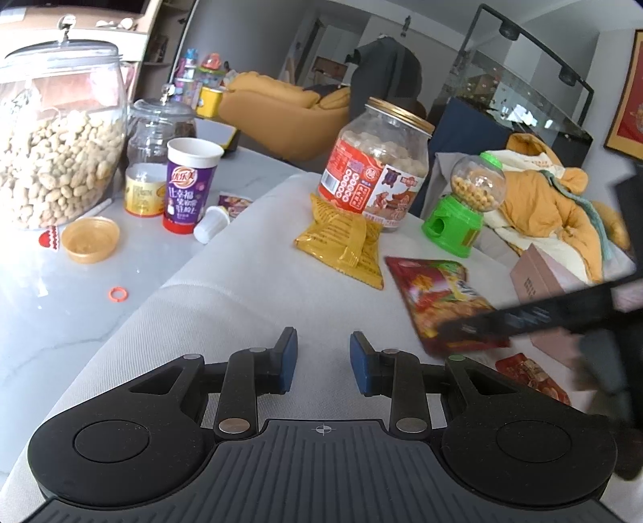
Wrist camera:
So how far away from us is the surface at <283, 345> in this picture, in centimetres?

About 11.0 centimetres

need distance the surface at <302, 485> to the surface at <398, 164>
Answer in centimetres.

About 31.6 centimetres

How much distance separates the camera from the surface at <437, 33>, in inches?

About 122.9 inches

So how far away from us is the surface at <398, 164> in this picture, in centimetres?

About 30.8 centimetres

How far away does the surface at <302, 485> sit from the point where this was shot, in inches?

About 1.7 inches

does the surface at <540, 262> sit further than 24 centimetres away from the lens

Yes

